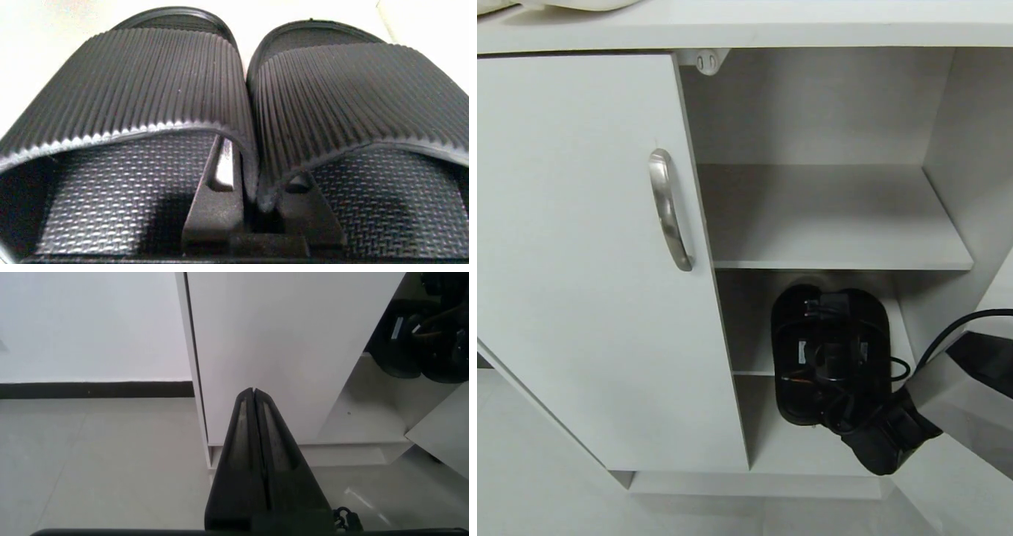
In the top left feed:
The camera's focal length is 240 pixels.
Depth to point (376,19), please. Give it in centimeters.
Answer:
roughly 22.0 cm
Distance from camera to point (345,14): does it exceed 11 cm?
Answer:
yes
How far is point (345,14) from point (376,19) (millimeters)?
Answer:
roughly 28 mm
